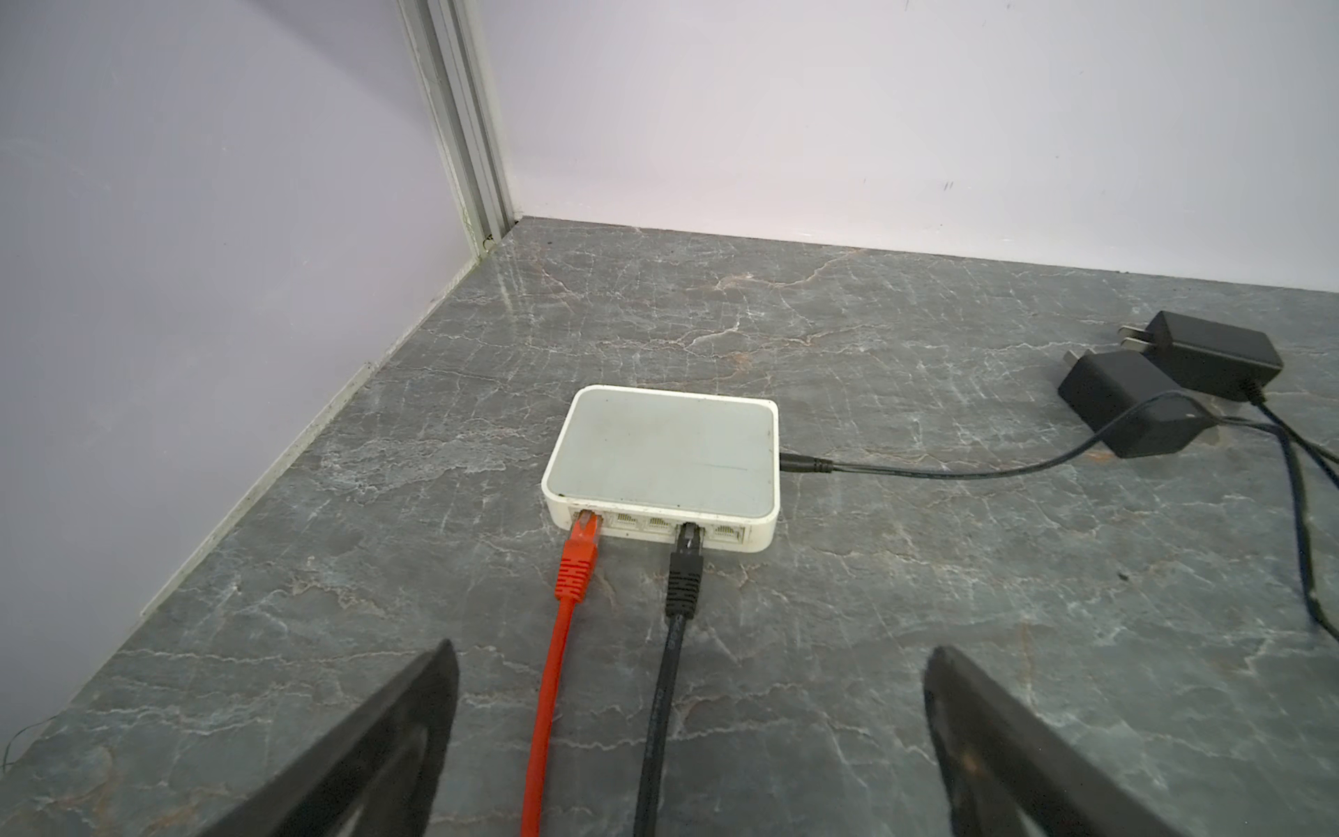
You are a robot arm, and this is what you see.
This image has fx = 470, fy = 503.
Which half of the picture would contain the plug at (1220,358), left or right, after a flip that keeps the top and bottom edges where they are?
=> left
If the image were cropped to keep only x < width / 2, would the plug be cut out?
=> yes
